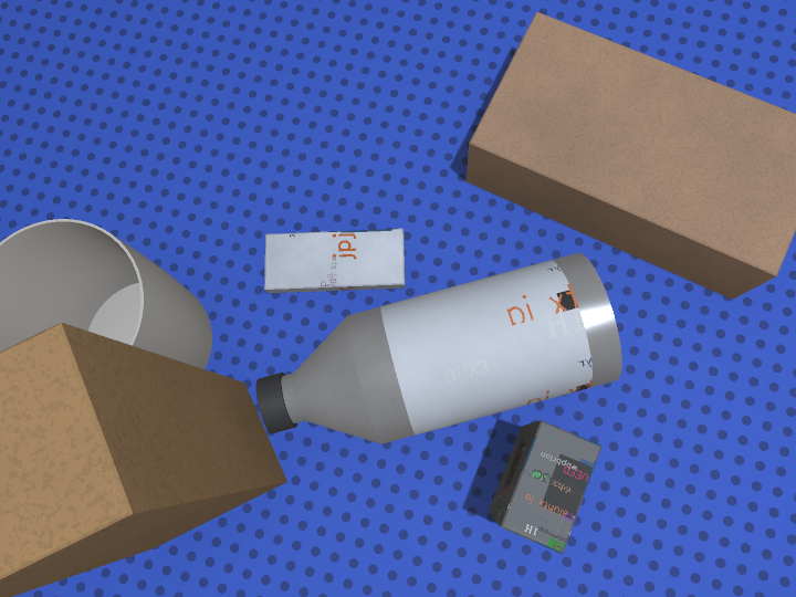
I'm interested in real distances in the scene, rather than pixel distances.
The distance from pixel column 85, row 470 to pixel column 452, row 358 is 176 millimetres.
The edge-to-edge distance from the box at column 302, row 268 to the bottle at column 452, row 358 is 21 millimetres.
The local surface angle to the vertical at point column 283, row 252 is 90 deg.
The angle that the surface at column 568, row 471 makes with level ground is 0 deg.
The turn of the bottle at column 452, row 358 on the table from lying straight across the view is 15 deg.
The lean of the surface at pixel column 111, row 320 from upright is 90 deg.
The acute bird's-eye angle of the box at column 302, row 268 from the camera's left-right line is 1 deg.
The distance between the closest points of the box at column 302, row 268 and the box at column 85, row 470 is 55 millimetres.
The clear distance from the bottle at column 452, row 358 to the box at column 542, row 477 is 9 millimetres.
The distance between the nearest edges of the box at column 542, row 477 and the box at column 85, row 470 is 114 millimetres.
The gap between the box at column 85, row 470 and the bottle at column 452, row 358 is 10 millimetres.
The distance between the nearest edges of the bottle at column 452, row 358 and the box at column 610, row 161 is 26 millimetres.
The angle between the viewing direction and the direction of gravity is 13 deg.
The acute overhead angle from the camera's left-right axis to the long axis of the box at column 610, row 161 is 27 deg.
